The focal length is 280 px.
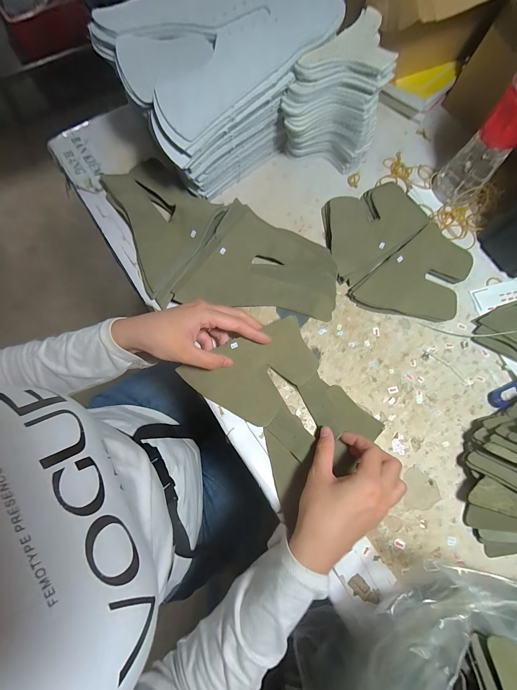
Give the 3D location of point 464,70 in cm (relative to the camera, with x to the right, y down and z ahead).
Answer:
(29.4, -38.8, 43.8)

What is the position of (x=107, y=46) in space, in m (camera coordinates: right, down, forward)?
(-0.166, -0.322, 0.326)

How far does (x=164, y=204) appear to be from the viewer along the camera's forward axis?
388 millimetres

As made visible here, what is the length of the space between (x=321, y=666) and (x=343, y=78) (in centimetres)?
62.2

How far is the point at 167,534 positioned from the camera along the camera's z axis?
29.3cm

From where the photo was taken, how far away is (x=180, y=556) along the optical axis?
0.34 m

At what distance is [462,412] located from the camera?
12.86 inches

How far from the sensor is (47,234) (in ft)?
4.60

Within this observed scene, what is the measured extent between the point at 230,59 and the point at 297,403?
0.39m

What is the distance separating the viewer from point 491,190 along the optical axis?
41.6 cm

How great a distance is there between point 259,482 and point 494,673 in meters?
0.21

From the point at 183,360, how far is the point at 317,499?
181 millimetres

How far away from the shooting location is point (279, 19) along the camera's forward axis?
0.35m

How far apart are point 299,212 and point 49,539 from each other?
0.43 metres

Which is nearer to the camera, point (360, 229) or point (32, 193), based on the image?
point (360, 229)

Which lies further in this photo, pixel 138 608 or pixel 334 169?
pixel 334 169

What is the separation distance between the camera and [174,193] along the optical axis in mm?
389

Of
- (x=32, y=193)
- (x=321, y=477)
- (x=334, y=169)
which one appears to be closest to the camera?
(x=321, y=477)

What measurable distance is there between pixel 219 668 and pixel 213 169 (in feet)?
1.69

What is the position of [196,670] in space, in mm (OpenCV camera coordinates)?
(-56, 295, 231)

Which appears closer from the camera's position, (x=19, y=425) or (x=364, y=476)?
(x=19, y=425)

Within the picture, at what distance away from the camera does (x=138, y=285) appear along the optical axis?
360 millimetres

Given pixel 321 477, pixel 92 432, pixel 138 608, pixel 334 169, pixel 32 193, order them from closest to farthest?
pixel 138 608 → pixel 92 432 → pixel 321 477 → pixel 334 169 → pixel 32 193
